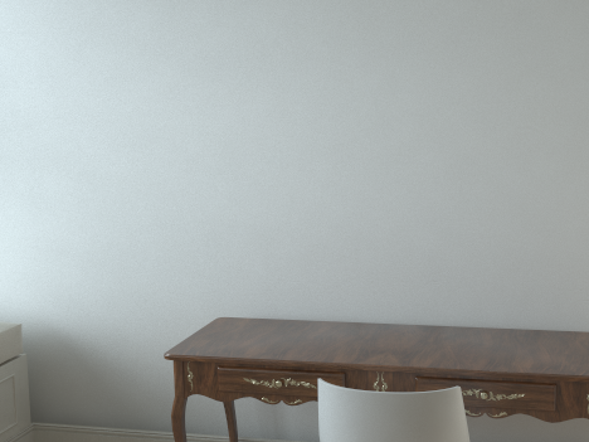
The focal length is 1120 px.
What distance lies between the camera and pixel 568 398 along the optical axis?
330cm

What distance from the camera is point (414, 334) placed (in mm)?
3801

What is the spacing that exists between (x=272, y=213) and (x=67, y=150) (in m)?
0.85

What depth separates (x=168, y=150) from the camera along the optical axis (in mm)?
4195

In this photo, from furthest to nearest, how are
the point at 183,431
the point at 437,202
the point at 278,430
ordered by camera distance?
1. the point at 278,430
2. the point at 437,202
3. the point at 183,431

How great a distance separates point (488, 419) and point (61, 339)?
5.58 ft

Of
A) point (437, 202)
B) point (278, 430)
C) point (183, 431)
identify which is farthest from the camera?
point (278, 430)

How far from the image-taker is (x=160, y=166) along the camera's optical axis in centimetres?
421

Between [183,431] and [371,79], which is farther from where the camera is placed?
[371,79]

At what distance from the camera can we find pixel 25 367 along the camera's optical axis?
4370 mm

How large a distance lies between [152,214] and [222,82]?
576 millimetres

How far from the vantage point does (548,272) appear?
388 centimetres

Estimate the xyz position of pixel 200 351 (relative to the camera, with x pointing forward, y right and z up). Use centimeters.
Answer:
(364, -31, -43)

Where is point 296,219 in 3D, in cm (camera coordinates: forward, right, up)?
(410, 1, 0)

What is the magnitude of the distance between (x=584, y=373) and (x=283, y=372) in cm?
92

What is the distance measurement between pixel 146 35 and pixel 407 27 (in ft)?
3.21

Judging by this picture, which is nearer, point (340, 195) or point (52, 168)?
point (340, 195)

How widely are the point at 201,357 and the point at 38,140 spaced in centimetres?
127

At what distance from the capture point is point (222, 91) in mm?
4105

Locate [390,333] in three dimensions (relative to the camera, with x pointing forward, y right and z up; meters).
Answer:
(3.83, 0.33, -0.38)

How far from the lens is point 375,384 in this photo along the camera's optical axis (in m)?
3.46

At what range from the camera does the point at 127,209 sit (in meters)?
4.28
